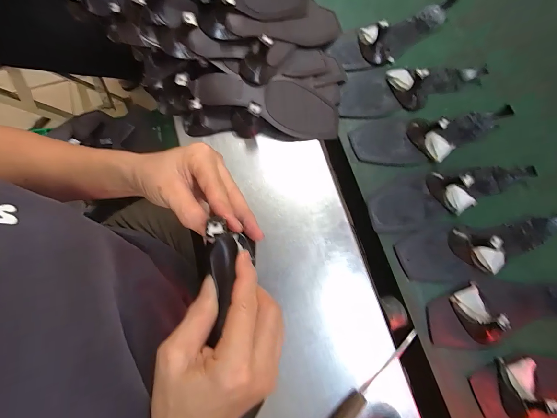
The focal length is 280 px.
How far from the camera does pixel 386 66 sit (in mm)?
458

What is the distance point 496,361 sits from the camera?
351 mm

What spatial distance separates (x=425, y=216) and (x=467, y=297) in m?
0.12

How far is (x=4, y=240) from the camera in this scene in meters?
0.18

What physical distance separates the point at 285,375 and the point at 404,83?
18.02 inches

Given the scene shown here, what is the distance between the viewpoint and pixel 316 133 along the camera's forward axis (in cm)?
40.6

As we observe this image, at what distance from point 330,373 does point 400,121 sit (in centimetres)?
37.5

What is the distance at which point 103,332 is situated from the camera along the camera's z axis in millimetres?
208

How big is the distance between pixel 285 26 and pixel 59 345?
0.46 meters

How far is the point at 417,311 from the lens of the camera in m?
0.37

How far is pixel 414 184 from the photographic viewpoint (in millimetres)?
409

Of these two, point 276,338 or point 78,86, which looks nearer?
point 276,338

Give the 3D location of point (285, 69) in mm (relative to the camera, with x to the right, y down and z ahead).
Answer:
(11, -205, 407)

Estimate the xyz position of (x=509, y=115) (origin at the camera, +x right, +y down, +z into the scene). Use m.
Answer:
(0.346, -0.140, 0.415)

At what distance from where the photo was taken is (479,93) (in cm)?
44.7

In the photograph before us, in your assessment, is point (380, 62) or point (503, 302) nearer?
point (503, 302)

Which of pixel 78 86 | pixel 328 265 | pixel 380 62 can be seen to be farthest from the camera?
pixel 78 86

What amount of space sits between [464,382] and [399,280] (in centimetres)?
14.2

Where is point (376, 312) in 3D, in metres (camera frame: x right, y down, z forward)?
(0.122, 0.130, 0.345)

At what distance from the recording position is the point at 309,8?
44.8 cm

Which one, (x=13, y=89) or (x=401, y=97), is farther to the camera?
(x=13, y=89)

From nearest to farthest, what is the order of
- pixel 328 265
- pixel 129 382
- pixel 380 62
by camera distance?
pixel 129 382, pixel 328 265, pixel 380 62

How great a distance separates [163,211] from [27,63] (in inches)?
25.50
